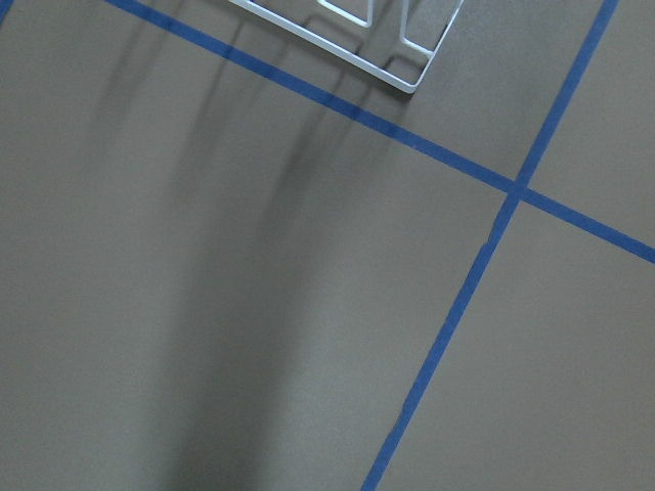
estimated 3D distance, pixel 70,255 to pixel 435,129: 29 cm
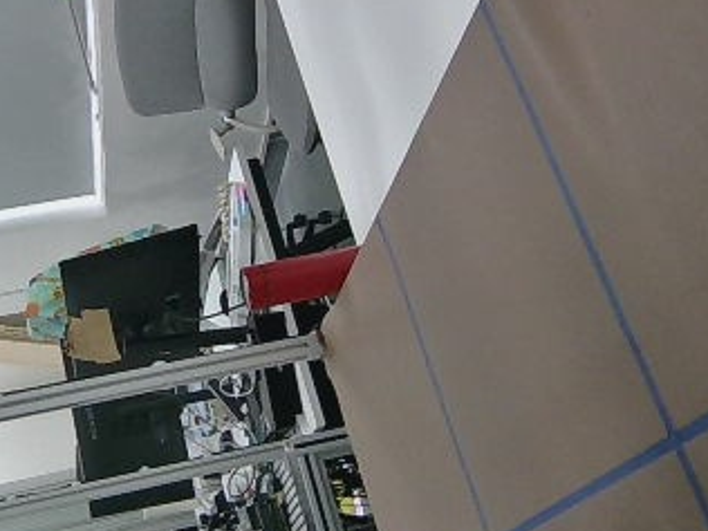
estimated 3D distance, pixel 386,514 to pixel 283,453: 73 cm
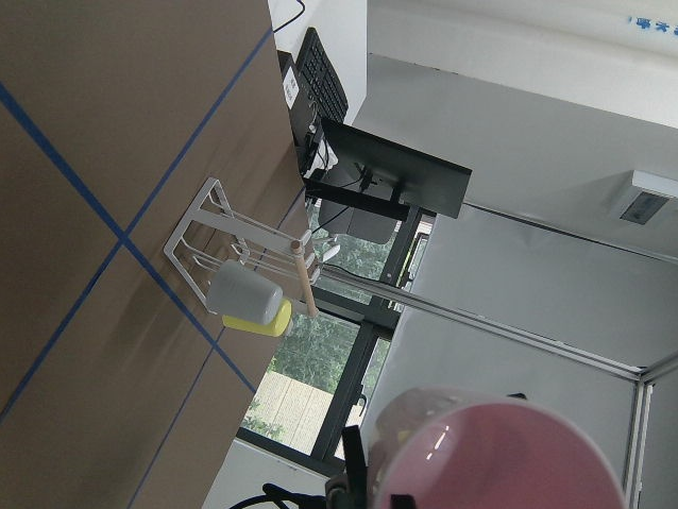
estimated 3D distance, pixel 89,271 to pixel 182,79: 25 cm
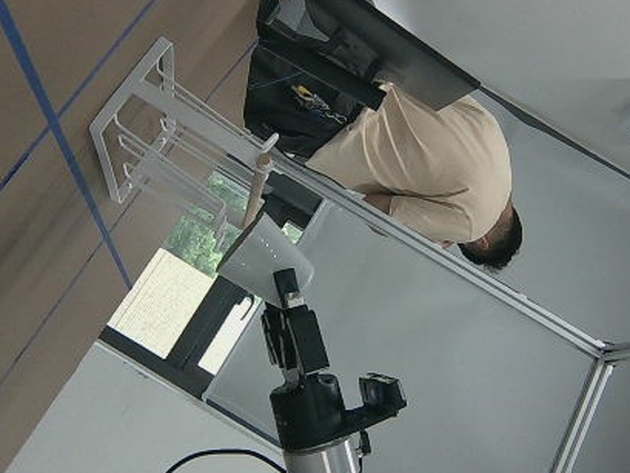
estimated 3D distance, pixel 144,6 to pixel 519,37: 231 cm
